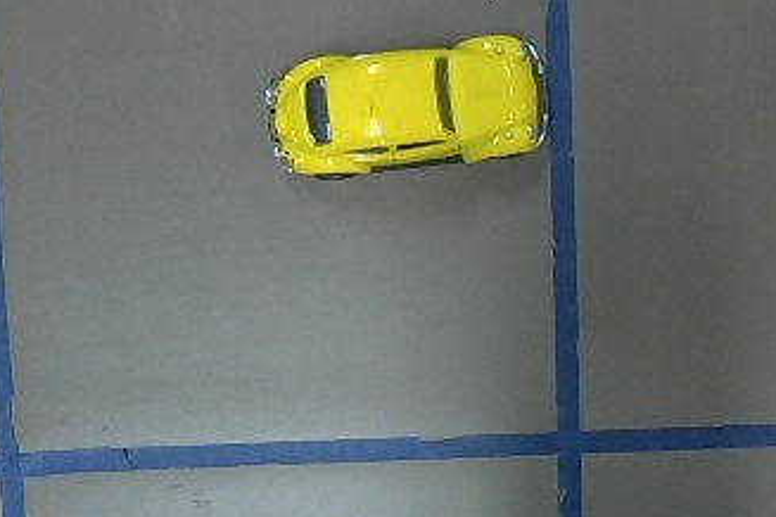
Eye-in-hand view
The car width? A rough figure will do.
0.04 m
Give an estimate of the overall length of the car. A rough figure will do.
0.11 m
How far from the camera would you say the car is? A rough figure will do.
0.42 m
